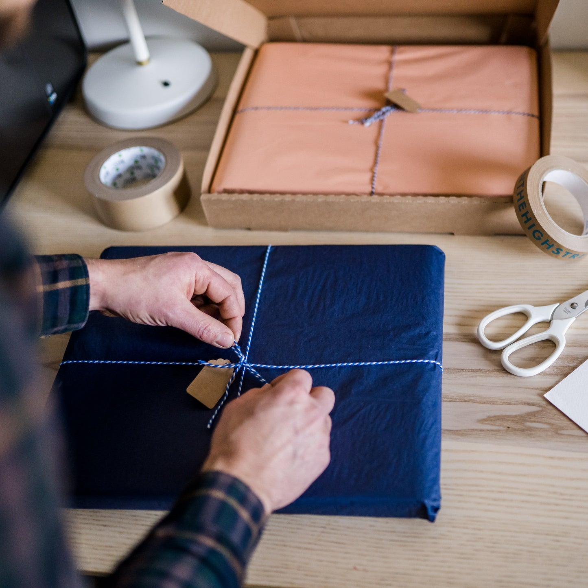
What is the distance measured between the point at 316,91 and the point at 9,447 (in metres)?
0.77

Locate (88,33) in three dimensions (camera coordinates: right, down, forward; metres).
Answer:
(-0.41, -0.52, 1.13)

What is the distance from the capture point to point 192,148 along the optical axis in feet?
3.13

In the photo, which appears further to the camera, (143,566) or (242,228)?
(242,228)

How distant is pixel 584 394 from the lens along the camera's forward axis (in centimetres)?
62

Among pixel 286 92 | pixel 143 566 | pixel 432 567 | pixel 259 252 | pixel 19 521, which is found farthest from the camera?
pixel 286 92

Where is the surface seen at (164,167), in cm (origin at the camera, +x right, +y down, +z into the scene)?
(-19, -18, 81)

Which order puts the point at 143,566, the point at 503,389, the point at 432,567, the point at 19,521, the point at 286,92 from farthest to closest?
1. the point at 286,92
2. the point at 503,389
3. the point at 432,567
4. the point at 143,566
5. the point at 19,521

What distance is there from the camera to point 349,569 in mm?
538

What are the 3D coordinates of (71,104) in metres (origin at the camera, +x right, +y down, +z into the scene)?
(-0.42, -0.36, 1.07)

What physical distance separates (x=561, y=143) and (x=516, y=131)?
108mm

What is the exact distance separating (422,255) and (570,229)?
0.72ft

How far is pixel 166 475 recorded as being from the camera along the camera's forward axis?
1.92 ft

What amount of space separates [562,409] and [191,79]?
2.54 feet

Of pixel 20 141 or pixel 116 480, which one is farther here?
pixel 20 141

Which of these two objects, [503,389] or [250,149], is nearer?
[503,389]

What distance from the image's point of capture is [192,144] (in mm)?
961

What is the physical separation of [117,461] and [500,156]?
62cm

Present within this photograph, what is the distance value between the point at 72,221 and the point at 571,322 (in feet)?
2.37

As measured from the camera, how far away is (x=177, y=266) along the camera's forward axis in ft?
2.10

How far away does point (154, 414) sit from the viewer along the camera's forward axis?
0.63 meters

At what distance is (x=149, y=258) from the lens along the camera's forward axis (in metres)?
0.65

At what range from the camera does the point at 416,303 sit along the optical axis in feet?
2.22
